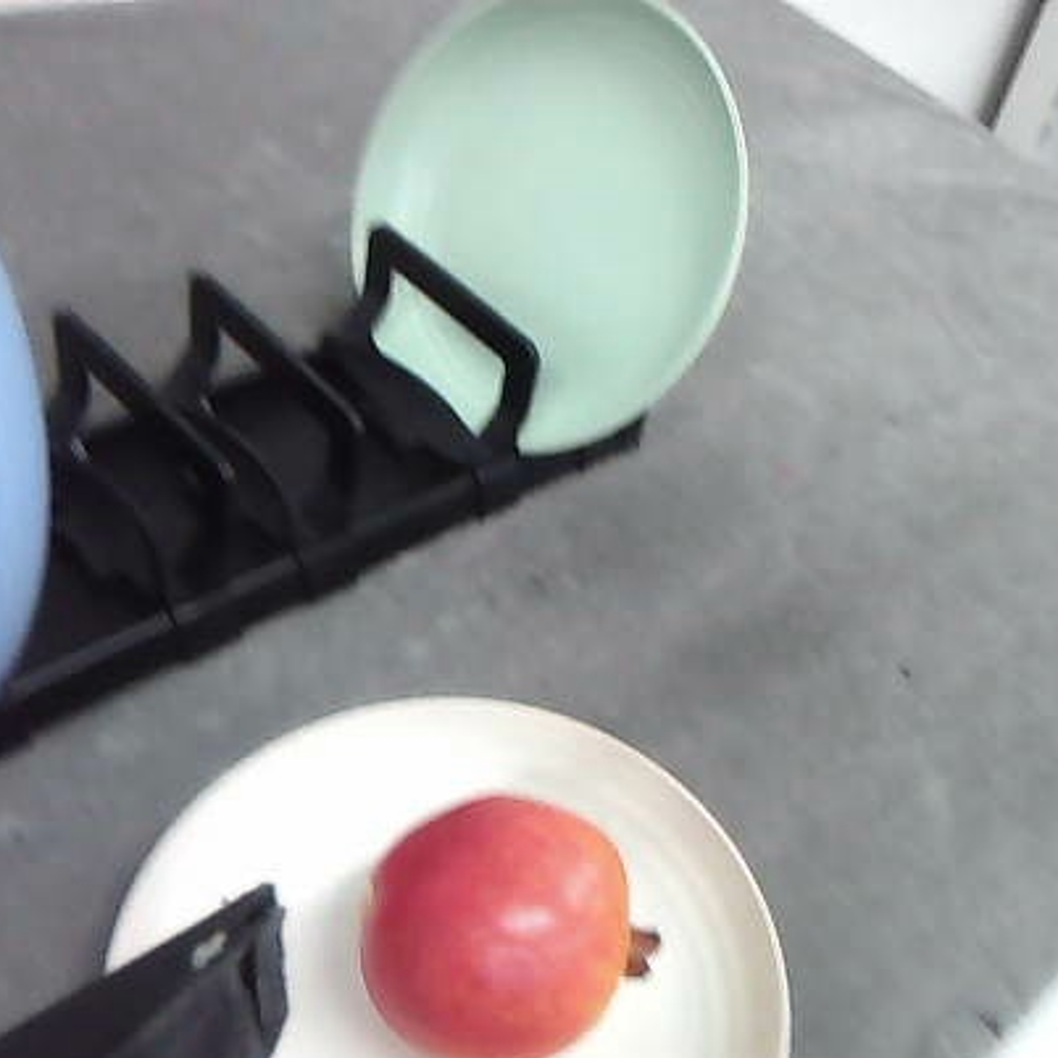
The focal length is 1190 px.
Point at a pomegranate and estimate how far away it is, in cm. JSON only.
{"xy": [498, 940], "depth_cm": 33.1}
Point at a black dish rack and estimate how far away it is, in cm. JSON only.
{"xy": [225, 501], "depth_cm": 42.1}
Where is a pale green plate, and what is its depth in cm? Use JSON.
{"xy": [559, 156], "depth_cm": 54.5}
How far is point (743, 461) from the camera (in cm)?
61.1
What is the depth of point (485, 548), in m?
0.53
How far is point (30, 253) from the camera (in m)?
0.58
